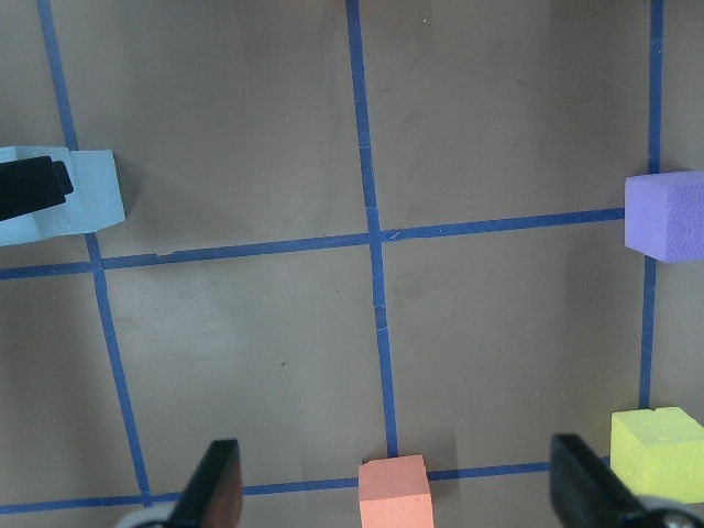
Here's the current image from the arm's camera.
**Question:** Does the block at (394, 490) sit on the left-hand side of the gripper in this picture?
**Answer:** No

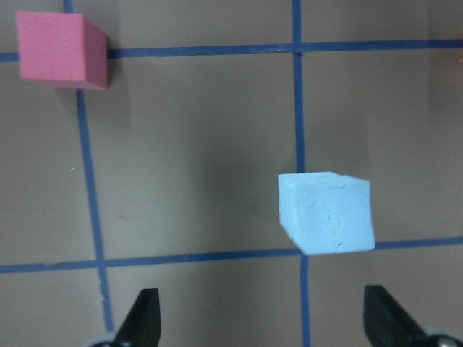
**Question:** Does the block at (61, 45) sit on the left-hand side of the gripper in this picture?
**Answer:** Yes

